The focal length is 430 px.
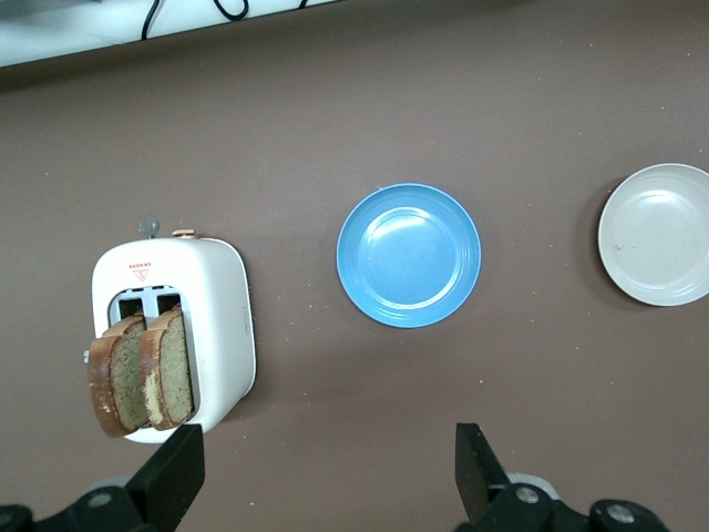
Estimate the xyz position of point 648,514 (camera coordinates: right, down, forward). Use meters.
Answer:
(0.065, 0.054, 0.095)

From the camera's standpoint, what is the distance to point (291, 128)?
606 millimetres

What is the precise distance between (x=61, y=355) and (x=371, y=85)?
1.940 feet

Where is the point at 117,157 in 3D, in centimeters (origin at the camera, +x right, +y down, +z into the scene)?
(-34.2, -16.1, 60.6)

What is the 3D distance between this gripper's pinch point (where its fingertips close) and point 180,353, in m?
0.321

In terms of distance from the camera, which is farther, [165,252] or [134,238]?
[134,238]

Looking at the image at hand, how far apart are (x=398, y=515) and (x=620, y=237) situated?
0.517 m

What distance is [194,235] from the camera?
605 millimetres

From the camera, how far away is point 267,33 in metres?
0.600

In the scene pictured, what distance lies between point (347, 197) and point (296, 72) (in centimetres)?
19.0

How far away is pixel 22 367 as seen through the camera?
617 millimetres

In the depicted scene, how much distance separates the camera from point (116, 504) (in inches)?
4.01

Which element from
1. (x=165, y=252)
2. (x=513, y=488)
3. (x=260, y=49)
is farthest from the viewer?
(x=260, y=49)

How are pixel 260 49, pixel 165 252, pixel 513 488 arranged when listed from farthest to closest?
1. pixel 260 49
2. pixel 165 252
3. pixel 513 488

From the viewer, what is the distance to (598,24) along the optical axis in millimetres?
601

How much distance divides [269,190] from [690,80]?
617mm

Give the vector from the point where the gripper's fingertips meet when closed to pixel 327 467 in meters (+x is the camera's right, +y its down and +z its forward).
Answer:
(-0.035, 0.225, 0.461)

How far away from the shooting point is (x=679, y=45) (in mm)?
603

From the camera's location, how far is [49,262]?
61.1 centimetres

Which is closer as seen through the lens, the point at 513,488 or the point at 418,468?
the point at 513,488

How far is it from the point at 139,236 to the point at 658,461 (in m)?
0.825

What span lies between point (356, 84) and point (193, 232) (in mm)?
305

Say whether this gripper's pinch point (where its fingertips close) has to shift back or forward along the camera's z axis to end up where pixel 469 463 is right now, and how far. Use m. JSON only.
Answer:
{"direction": "back", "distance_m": 0.035}

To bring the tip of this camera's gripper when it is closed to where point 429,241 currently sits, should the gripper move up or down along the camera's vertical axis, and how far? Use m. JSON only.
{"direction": "up", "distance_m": 0.104}

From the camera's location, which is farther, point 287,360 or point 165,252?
point 287,360

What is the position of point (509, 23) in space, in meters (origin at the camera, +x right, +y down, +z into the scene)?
(0.213, -0.349, 0.601)

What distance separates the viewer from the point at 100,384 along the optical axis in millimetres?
381
